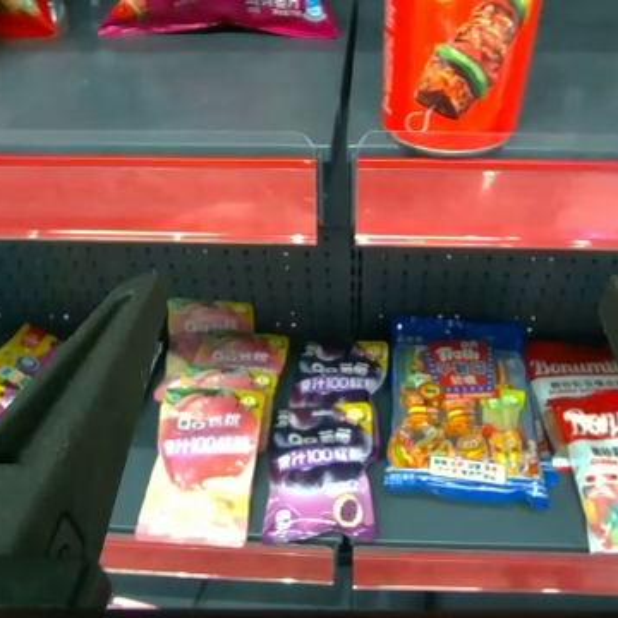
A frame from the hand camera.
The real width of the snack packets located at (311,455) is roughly 118 mm.
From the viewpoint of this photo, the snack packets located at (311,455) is 589 mm away.
